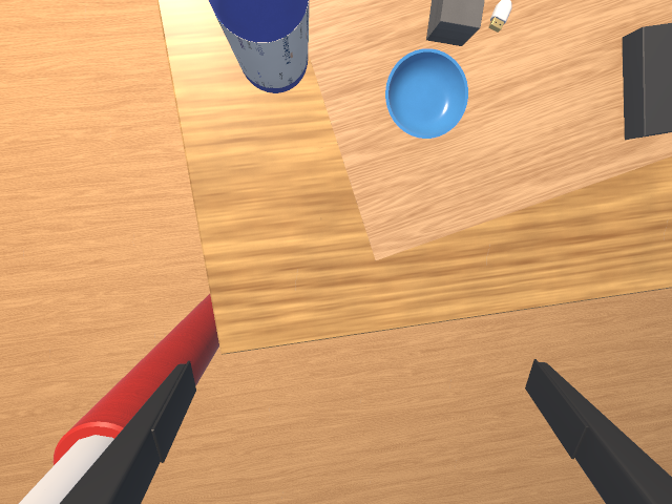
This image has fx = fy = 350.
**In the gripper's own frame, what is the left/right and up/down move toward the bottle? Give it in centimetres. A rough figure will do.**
left 5; up 11

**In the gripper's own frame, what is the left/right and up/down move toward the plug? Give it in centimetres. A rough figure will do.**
right 15; up 15

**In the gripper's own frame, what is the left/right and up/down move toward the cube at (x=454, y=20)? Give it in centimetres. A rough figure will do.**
right 10; up 14

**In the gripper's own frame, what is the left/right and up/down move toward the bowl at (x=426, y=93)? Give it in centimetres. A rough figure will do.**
right 9; up 8

